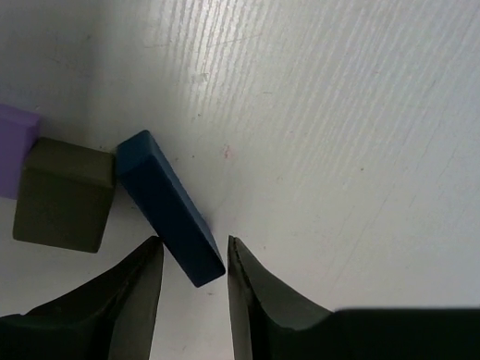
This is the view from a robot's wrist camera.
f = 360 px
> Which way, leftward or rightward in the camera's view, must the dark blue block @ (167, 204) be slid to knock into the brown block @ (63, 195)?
Leftward
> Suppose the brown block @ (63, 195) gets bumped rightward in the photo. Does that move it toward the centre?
Yes
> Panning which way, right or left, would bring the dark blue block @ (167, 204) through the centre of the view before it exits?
Left
